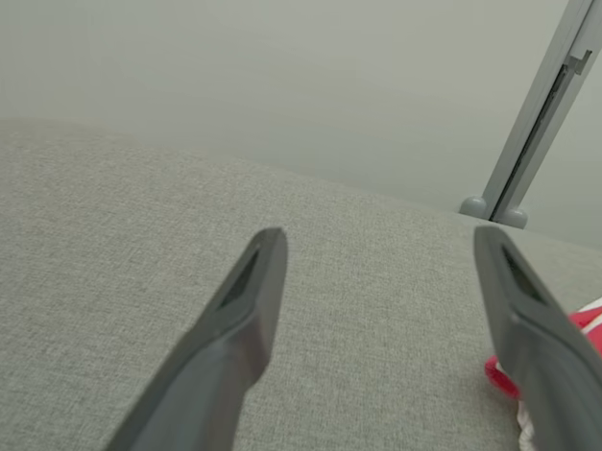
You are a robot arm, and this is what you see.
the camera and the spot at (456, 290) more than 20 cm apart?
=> Yes.
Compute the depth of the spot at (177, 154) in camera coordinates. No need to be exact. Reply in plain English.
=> 42 cm, roughly.
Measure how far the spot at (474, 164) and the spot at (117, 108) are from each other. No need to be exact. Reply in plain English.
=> Somewhere around 56 cm.
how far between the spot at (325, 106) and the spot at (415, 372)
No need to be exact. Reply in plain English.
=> roughly 53 cm
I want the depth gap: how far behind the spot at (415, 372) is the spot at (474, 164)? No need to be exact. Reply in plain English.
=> About 47 cm further away.
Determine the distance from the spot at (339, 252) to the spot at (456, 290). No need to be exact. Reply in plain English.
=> Roughly 8 cm in a straight line.
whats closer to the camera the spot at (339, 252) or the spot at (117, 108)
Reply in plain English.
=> The spot at (339, 252), I think.
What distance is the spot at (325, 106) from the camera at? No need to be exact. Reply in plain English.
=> The camera is 71 cm from the spot at (325, 106).
